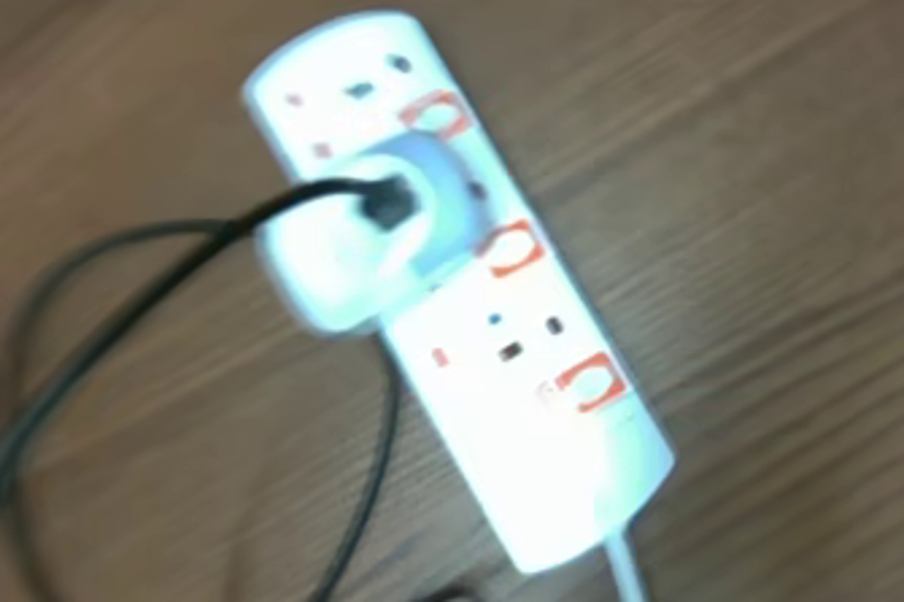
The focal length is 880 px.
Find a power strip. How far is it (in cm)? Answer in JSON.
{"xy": [497, 344], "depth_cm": 30.4}
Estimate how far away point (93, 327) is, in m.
0.36
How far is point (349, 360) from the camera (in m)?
0.34
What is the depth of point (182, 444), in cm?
35.0
